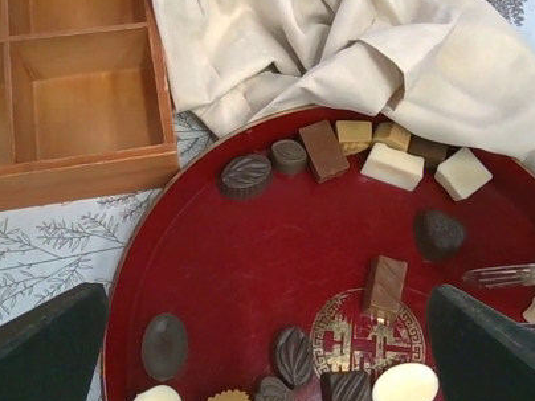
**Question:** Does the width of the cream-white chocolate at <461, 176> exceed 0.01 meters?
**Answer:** yep

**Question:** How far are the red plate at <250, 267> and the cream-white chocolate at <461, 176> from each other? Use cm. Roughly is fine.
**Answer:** I'd say 15 centimeters.

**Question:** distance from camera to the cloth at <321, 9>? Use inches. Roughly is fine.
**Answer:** About 15 inches.

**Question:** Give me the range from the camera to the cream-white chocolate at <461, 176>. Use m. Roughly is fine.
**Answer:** Maybe 0.36 meters.

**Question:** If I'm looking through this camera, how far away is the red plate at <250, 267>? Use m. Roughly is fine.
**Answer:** Its depth is about 0.34 meters.

